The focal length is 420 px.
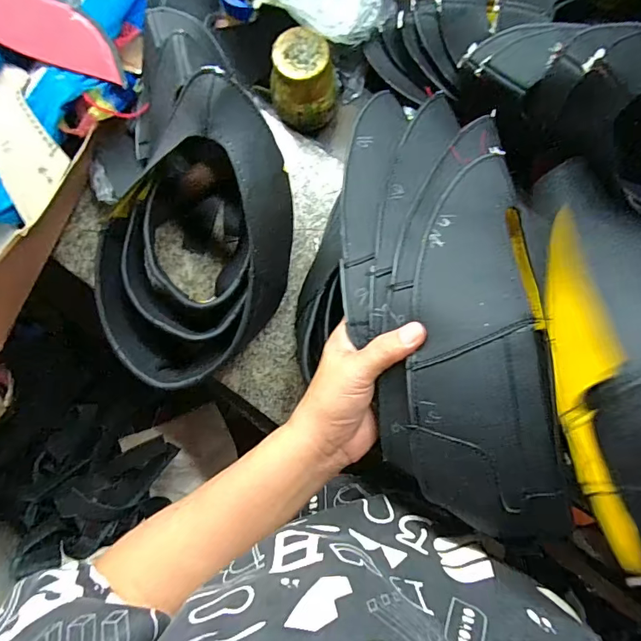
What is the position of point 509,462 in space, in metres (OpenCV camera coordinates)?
(0.115, 0.086, 0.257)

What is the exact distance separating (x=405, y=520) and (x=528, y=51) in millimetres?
423

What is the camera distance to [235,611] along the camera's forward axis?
22.1 cm

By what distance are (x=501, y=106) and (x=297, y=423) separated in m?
0.366

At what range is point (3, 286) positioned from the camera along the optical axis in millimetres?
396

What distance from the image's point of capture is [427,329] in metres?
0.280

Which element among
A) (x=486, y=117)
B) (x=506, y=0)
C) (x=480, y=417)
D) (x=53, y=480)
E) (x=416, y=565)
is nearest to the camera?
(x=480, y=417)

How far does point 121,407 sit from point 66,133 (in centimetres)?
39.0

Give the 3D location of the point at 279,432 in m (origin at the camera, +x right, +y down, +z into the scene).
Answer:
(-0.030, 0.081, 0.307)

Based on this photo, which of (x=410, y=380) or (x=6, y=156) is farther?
(x=6, y=156)

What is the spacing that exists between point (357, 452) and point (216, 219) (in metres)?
0.296

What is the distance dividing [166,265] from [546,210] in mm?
396

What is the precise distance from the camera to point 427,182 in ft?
1.107

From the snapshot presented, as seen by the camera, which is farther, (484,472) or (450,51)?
(450,51)

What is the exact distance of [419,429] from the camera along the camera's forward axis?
0.279m

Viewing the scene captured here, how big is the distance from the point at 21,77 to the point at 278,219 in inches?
11.86

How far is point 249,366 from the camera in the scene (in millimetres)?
449

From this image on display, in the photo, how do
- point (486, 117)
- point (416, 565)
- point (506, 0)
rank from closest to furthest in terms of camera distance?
point (416, 565)
point (486, 117)
point (506, 0)

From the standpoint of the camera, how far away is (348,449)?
0.987ft

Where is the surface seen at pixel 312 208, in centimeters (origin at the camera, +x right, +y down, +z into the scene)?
(-0.9, -12.3, 46.6)

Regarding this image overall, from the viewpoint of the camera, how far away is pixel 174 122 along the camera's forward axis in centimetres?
37.1

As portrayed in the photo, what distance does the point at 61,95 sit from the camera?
405mm

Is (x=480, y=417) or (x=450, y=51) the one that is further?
(x=450, y=51)
